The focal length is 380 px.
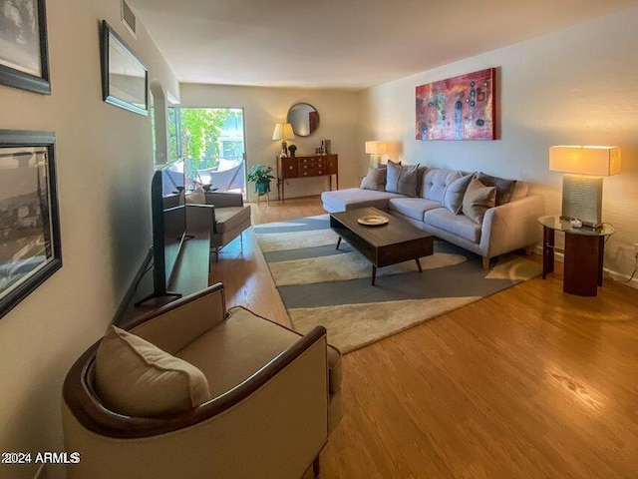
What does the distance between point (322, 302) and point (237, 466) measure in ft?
6.58

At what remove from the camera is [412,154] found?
6227 millimetres

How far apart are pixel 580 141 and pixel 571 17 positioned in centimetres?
105

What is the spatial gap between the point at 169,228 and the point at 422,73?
4.79 m

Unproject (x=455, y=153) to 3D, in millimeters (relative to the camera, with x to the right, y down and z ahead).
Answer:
(1881, -1192, 5191)

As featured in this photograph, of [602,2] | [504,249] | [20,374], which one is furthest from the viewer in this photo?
[504,249]

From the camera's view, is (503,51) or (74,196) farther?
(503,51)

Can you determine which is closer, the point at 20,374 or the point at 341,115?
the point at 20,374

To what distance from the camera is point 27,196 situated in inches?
46.7

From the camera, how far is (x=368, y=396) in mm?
1936

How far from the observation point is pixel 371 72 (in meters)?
5.60

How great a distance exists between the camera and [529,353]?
2.27 meters

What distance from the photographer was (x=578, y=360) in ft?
7.14

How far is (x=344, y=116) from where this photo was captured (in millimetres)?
8070

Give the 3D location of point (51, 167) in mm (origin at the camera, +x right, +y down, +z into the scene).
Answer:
(-970, -262, 1361)

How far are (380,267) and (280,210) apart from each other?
368 centimetres

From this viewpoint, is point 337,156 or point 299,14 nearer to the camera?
point 299,14

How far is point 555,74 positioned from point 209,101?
17.9 ft

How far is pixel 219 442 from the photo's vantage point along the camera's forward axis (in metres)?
0.98

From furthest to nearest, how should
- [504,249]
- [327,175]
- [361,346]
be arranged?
[327,175] > [504,249] > [361,346]

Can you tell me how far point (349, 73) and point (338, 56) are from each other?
1239 mm

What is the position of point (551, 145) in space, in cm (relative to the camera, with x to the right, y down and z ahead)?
(232, -94, 375)

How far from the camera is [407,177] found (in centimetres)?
539
